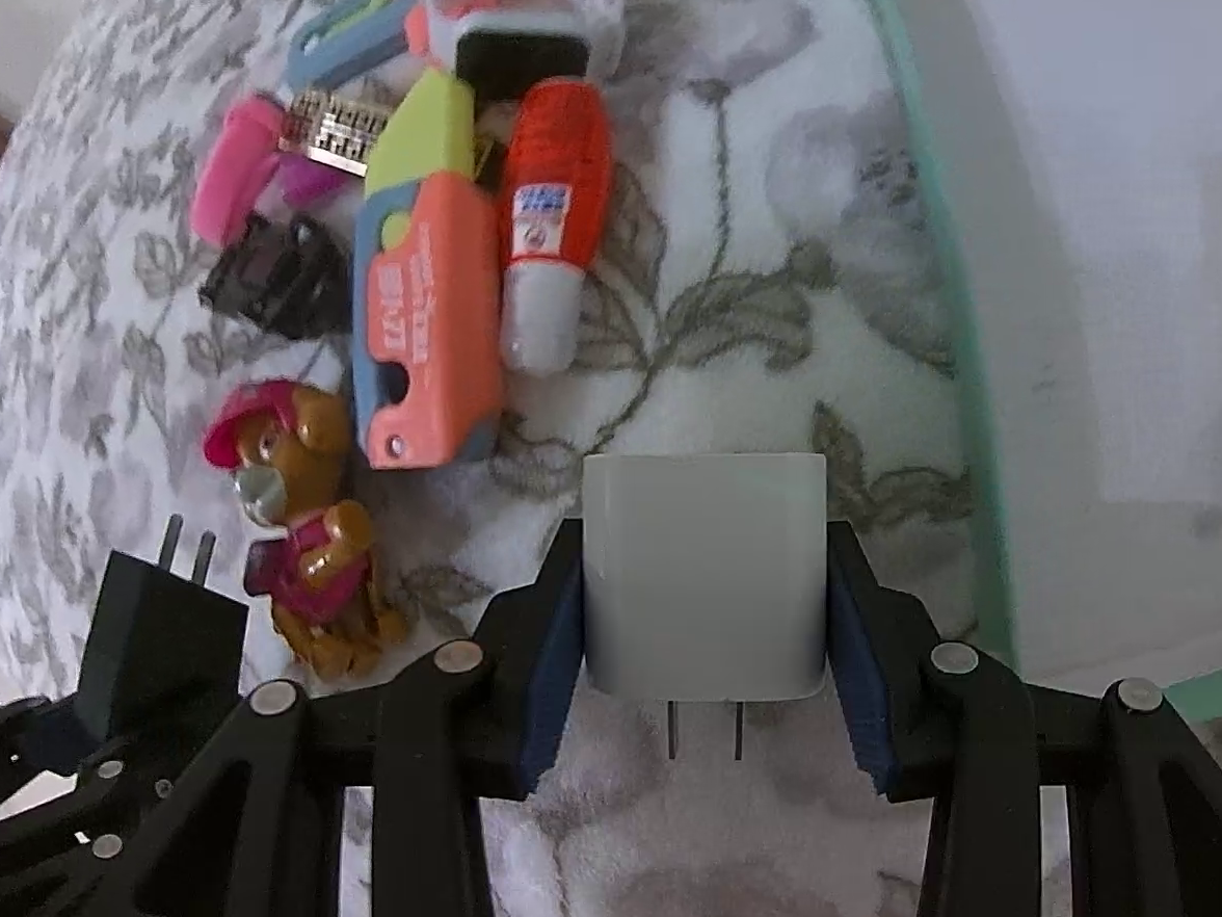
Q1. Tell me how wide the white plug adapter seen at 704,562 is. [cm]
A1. approx. 3.9 cm

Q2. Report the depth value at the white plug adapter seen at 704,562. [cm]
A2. approx. 9.8 cm

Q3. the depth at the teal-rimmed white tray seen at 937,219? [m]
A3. approx. 0.139 m

